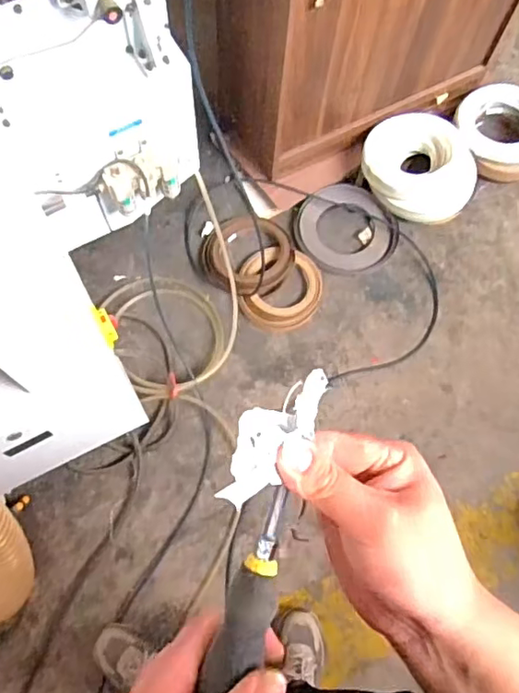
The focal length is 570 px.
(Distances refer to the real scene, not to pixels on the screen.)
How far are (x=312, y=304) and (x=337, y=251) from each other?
0.225 metres

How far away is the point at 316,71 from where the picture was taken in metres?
1.479

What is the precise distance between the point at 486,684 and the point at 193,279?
4.940 feet

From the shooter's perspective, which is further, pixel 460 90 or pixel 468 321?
pixel 460 90

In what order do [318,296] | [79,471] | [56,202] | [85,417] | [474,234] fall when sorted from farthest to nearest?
1. [474,234]
2. [318,296]
3. [79,471]
4. [56,202]
5. [85,417]

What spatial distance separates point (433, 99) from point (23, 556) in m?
1.768

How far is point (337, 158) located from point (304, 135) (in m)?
0.222

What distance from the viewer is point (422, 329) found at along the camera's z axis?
169.1cm

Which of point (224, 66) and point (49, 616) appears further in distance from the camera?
point (224, 66)

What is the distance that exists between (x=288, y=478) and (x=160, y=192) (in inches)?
52.04

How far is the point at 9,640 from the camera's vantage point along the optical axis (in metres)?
1.321

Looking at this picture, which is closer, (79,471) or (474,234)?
(79,471)

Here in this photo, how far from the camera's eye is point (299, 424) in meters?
0.301

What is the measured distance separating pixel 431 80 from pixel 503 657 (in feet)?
6.092

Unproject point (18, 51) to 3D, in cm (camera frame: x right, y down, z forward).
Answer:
(-47.3, -58.0, 111.5)

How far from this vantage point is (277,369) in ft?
5.263

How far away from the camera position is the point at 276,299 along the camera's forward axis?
1654 millimetres

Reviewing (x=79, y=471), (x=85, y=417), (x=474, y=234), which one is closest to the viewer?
(x=85, y=417)

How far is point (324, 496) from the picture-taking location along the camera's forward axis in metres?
0.290

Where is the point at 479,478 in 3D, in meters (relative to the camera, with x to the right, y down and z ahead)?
(0.568, 0.341, 1.488)

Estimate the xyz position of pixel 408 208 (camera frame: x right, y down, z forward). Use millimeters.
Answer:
(471, -435, 1824)

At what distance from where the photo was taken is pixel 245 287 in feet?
5.421

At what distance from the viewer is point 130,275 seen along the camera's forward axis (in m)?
1.736
